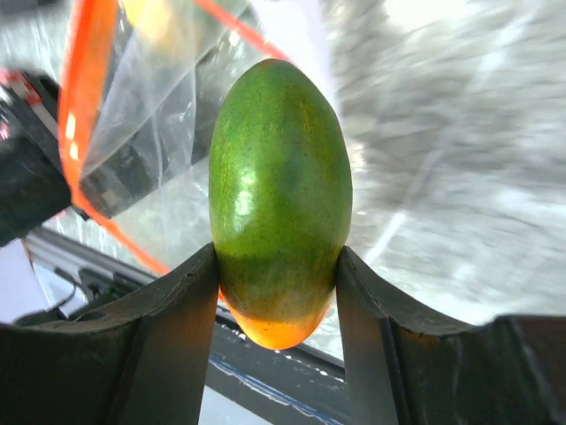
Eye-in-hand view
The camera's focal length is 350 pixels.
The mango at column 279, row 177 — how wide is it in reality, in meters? Somewhere near 0.05 m.
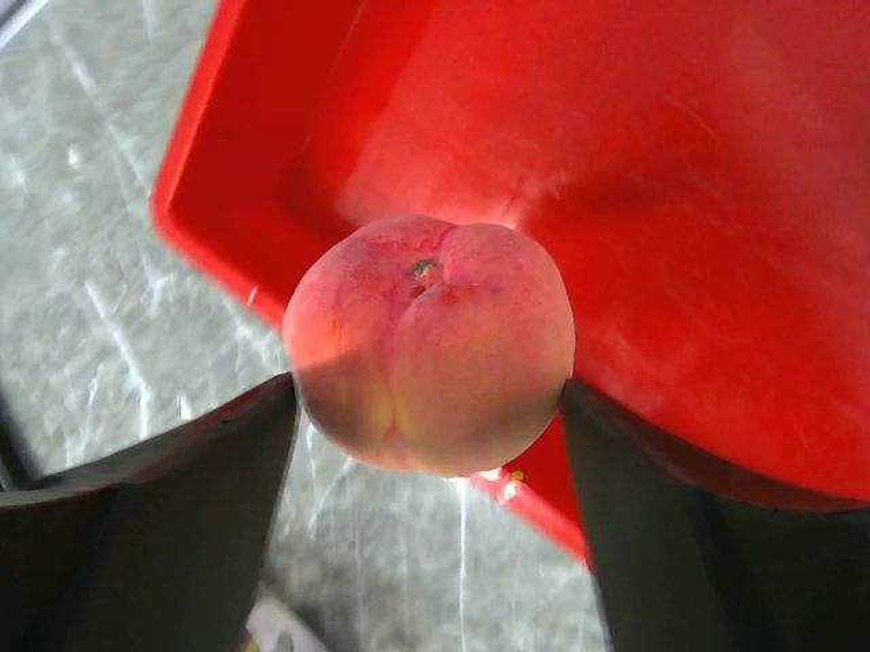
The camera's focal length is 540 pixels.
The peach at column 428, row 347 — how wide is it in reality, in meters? Somewhere near 0.08 m.
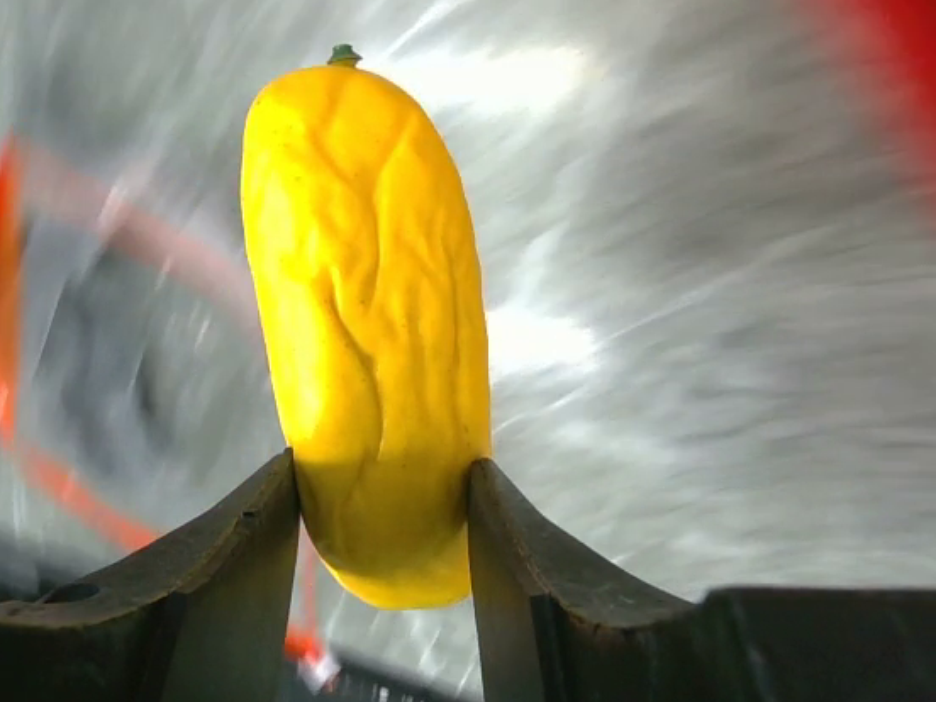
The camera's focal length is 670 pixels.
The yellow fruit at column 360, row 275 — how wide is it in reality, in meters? Somewhere near 0.04 m.
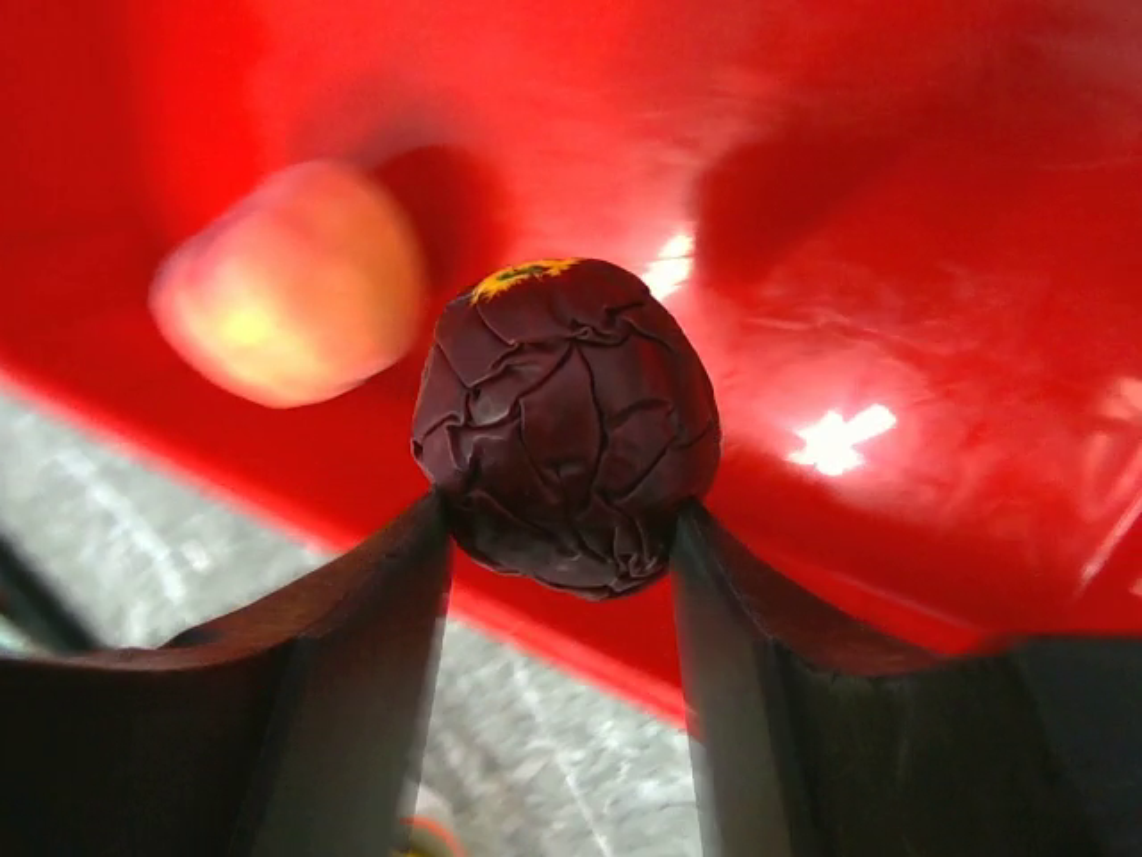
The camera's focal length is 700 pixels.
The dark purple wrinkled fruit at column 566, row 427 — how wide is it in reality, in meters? Somewhere near 0.06 m.
